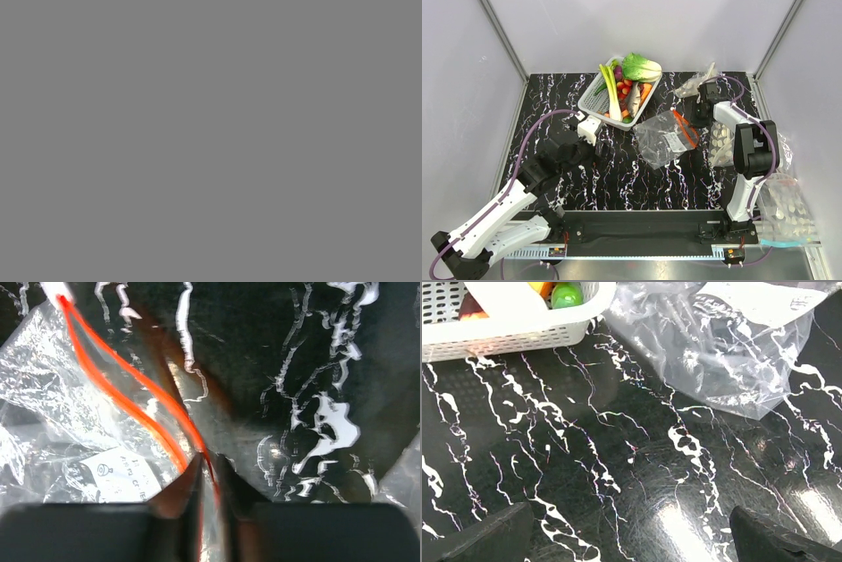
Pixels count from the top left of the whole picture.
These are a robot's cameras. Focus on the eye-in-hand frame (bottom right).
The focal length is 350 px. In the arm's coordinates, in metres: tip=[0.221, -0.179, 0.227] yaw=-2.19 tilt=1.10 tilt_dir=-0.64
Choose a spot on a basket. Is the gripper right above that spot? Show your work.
Basket: pixel (482, 335)
Going straight down, the gripper lands at: (624, 534)
Gap right in the image ≈ -0.125 m
Gap up in the image ≈ 0.158 m
Image right, in the arm's axes = (cos(yaw), sin(yaw)) = (cos(-2.19), sin(-2.19)) = (-0.580, -0.814)
Image up, in the arm's axes = (-sin(yaw), cos(yaw)) = (0.814, -0.580)
Move = gap right · image right + gap up · image up = -0.125 · (-0.580, -0.814) + 0.158 · (0.814, -0.580) = (0.201, 0.010) m
New position = tip + move = (0.221, -0.179) + (0.201, 0.010) = (0.422, -0.169) m
Length of the move = √(0.201² + 0.010²) = 0.201 m
Lined up (within 0.02 m)? 0.201 ≥ 0.02, so no
